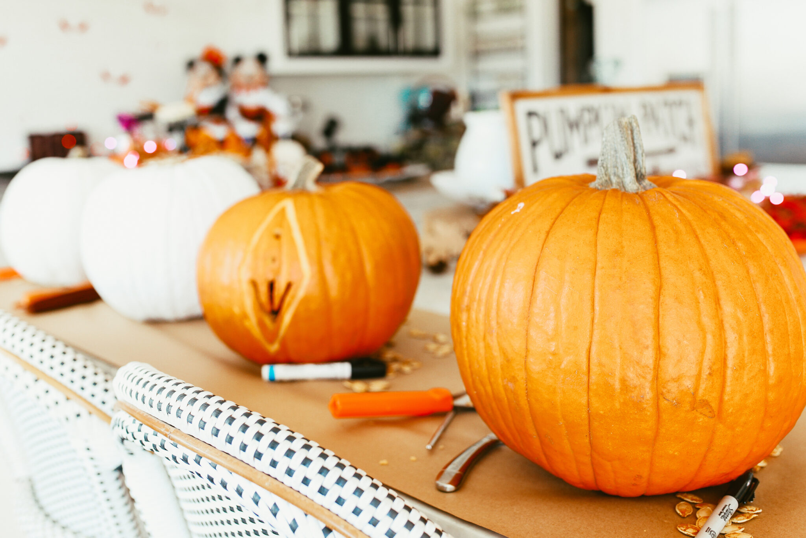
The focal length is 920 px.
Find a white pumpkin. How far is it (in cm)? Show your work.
Position in the image: (157, 232)
Edge pixels: (106, 300), (213, 156)
Size in the image = sqrt((213 - 106)^2 + (300 - 156)^2) = 179 px
Physical size ≈ 22.2 cm
Depth = focal length * physical size / size in the image = 920 * 22.2 / 179 = 114.1 cm
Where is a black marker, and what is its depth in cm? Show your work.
Position in the image: (325, 371)
Edge pixels: (260, 373), (384, 368)
Size in the image = sqrt((384 - 260)^2 + (373 - 368)^2) = 124 px
Physical size ≈ 12.9 cm
Depth = focal length * physical size / size in the image = 920 * 12.9 / 124 = 95.7 cm
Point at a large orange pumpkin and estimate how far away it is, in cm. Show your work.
Position in the image: (309, 272)
Edge pixels: (200, 296), (417, 246)
Size in the image = sqrt((417 - 200)^2 + (296 - 246)^2) = 223 px
Physical size ≈ 23.5 cm
Depth = focal length * physical size / size in the image = 920 * 23.5 / 223 = 97.0 cm
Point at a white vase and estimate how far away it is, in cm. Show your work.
Position in the image: (480, 161)
Edge pixels: (468, 203), (494, 110)
Size in the image = sqrt((494 - 468)^2 + (203 - 110)^2) = 97 px
Physical size ≈ 14.5 cm
Depth = focal length * physical size / size in the image = 920 * 14.5 / 97 = 137.5 cm
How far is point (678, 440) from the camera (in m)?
0.71
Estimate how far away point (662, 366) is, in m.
0.70
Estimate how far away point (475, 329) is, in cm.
77.0
